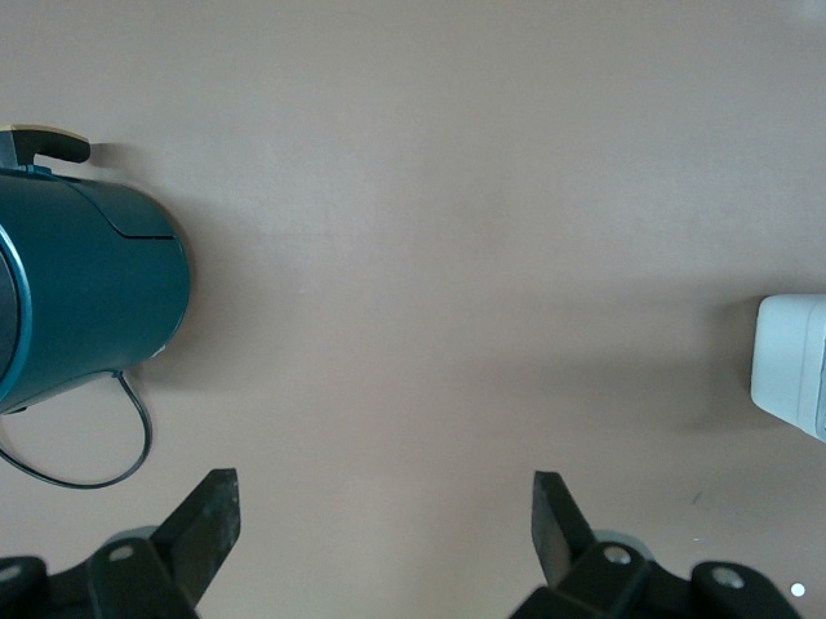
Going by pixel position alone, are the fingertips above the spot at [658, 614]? yes
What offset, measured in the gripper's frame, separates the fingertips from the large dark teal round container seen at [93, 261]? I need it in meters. left by 0.287, up by 0.086, forward by 0.298
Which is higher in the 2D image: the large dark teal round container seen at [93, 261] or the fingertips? the large dark teal round container seen at [93, 261]
